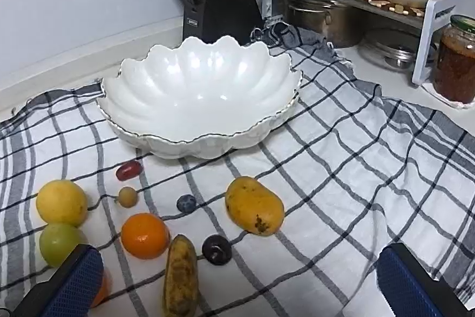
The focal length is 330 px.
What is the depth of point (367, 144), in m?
0.431
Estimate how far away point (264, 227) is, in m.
0.305
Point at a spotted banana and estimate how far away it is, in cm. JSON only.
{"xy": [180, 285], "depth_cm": 26.1}
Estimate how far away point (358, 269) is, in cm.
28.9
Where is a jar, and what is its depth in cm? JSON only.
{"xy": [462, 58], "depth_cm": 45.8}
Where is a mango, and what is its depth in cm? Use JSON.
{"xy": [254, 205], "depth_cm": 31.5}
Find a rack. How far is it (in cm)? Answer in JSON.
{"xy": [388, 8], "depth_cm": 52.0}
